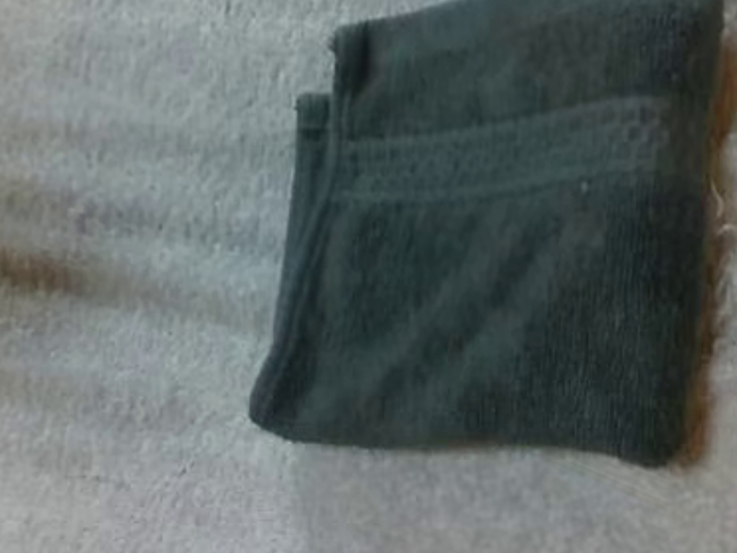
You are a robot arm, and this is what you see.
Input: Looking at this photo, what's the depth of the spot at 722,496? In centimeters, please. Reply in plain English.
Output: 34.3 cm from the camera.
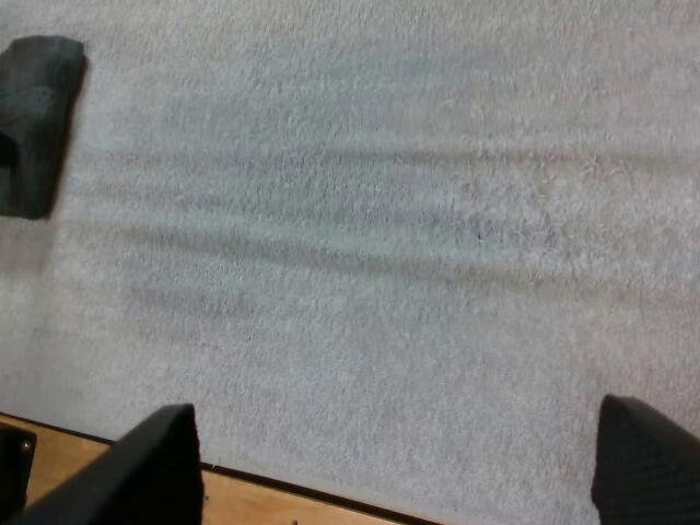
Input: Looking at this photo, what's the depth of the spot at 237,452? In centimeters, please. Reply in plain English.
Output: 41.7 cm from the camera.
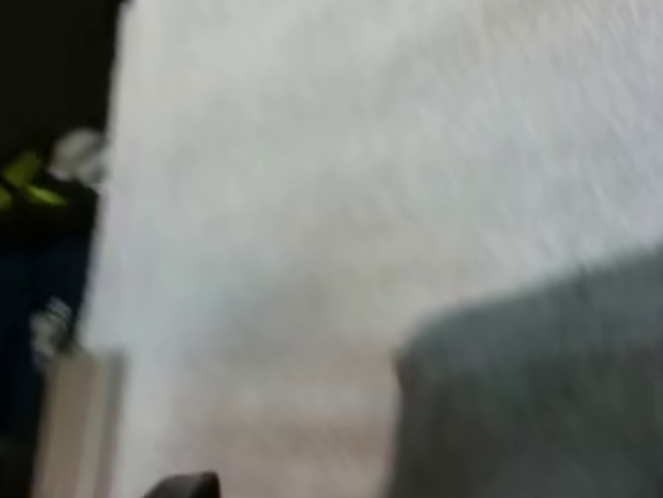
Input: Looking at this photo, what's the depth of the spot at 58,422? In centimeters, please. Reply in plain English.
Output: 68.2 cm from the camera.
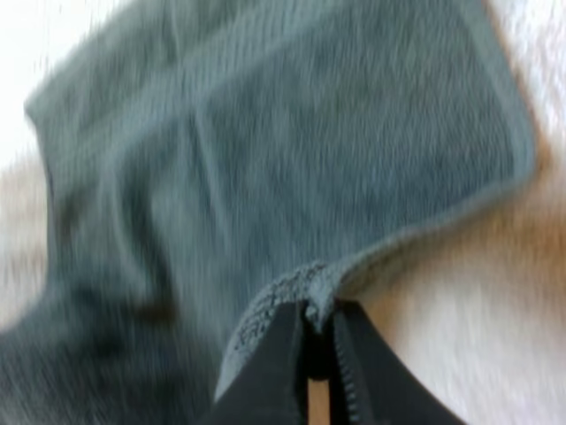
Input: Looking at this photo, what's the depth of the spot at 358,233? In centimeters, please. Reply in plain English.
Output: 24.5 cm from the camera.
